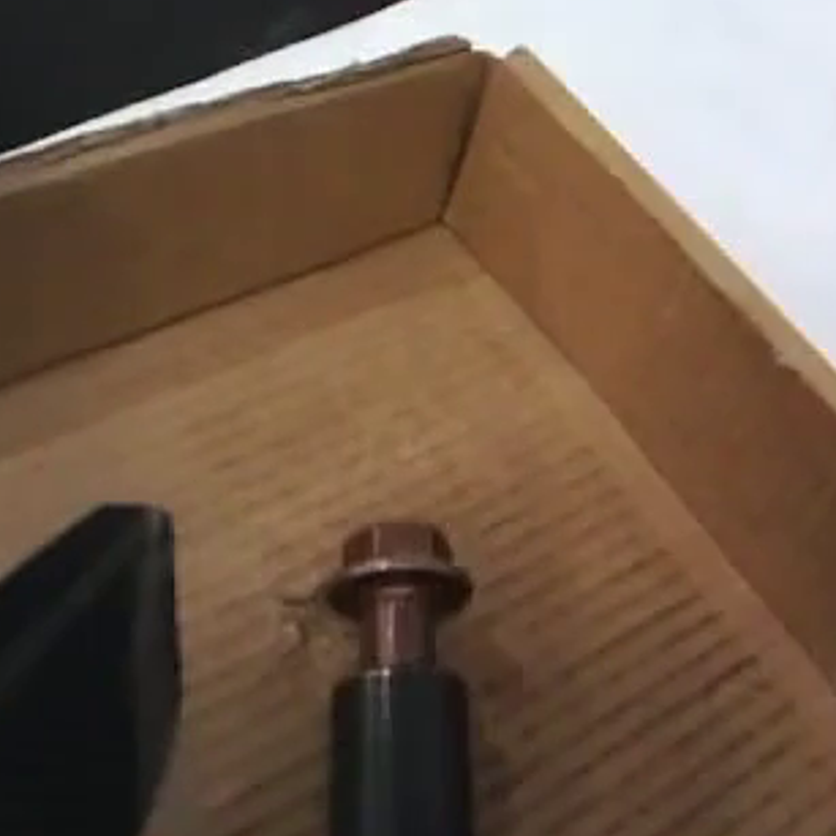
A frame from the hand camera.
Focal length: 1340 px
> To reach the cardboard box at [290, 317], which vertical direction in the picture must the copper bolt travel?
up
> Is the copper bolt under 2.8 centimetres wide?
yes
